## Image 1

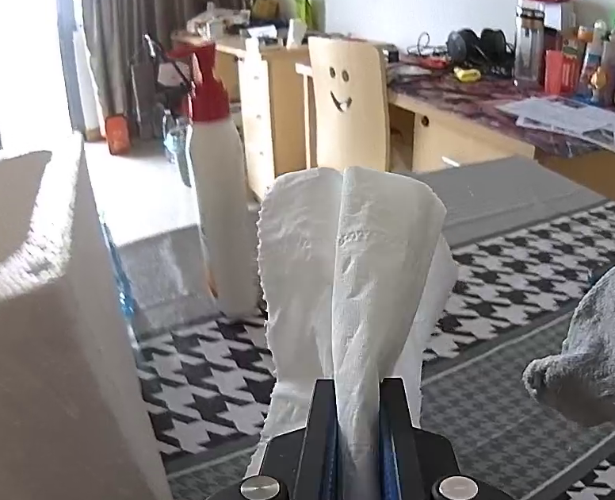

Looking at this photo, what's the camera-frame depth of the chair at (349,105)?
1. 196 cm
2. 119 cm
2
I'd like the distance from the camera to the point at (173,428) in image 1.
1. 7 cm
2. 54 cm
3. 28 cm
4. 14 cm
3
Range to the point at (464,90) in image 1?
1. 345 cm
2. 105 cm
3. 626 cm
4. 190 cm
2
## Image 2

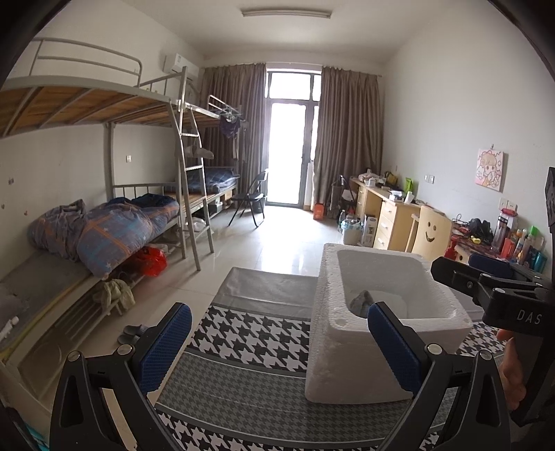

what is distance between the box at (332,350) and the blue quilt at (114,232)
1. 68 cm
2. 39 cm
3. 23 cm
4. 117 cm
4
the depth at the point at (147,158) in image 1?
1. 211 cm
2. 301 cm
2
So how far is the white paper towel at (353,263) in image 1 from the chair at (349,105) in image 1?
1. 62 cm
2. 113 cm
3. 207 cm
2
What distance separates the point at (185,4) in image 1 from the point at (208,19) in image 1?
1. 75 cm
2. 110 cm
1
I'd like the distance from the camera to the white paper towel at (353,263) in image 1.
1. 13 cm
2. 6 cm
1
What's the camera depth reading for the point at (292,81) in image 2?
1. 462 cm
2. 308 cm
2
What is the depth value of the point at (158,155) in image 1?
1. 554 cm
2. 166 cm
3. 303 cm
3
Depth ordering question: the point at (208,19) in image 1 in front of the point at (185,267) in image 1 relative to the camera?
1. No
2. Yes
1
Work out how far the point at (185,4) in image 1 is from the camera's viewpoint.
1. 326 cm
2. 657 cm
1
